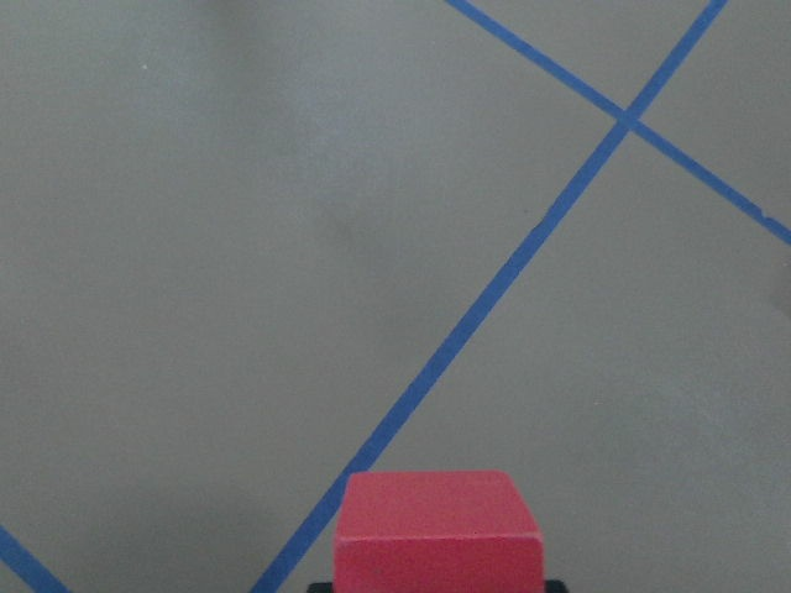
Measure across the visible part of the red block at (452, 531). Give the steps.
True size ≈ 4.5 cm
Opposite edges: (336, 531), (539, 531)
Apparent size = 539 - 336 = 203 px
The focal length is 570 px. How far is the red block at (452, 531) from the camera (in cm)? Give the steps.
Depth = focal length × true size / apparent size = 570 × 4.5 / 203 = 12.6 cm
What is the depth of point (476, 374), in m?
0.313
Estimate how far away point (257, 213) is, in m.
0.326
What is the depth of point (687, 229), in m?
0.352
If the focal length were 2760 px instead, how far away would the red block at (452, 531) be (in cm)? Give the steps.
Depth = focal length × true size / apparent size = 2760 × 4.5 / 203 = 61.2 cm
